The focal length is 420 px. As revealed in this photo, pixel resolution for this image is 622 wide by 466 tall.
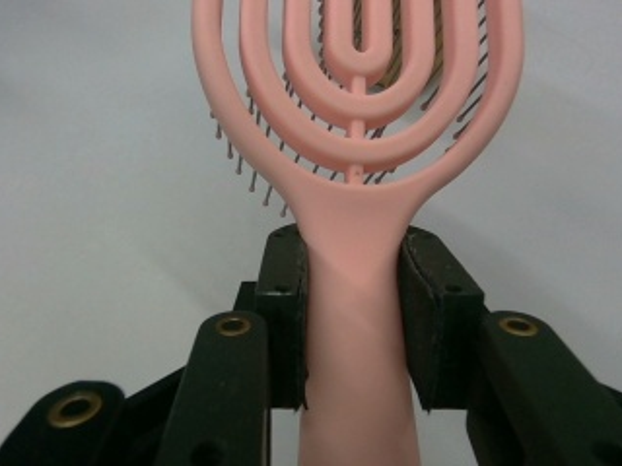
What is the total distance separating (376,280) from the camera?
3.45 inches

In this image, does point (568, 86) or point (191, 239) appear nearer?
point (191, 239)

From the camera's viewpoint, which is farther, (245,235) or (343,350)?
(245,235)

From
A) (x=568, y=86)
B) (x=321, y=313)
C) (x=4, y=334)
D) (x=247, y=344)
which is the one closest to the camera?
(x=247, y=344)

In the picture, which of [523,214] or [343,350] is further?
[523,214]

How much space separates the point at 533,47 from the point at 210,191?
0.216m

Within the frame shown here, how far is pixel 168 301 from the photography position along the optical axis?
0.181 m

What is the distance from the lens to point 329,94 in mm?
85

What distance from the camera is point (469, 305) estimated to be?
0.071m

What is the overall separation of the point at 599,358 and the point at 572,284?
0.103ft

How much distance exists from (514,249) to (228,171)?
0.142m

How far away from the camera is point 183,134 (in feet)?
0.757

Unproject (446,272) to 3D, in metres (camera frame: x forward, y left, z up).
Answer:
(0.078, -0.025, -0.007)

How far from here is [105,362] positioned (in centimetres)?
16.9

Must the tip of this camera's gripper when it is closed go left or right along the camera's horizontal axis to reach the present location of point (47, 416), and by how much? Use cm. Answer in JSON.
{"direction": "left", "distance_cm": 4.4}

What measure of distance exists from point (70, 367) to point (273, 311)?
136 mm

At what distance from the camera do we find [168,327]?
176mm

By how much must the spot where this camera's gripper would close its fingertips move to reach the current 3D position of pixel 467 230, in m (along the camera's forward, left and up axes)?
(0.083, -0.063, 0.008)

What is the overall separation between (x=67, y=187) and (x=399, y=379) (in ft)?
0.655

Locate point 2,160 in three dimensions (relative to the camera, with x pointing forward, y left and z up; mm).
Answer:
(225, 165, 39)

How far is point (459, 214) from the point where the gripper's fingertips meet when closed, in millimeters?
108

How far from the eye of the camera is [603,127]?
0.225 meters

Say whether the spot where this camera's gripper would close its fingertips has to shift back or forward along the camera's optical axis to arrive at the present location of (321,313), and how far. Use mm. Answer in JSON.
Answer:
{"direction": "back", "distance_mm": 26}

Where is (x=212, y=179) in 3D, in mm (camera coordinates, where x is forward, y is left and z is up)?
(214, 50, 27)

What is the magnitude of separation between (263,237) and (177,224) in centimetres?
4.2

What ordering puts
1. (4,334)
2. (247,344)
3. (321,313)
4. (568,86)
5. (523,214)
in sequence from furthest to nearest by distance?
(568,86)
(523,214)
(4,334)
(321,313)
(247,344)

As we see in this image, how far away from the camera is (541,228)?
0.194 metres
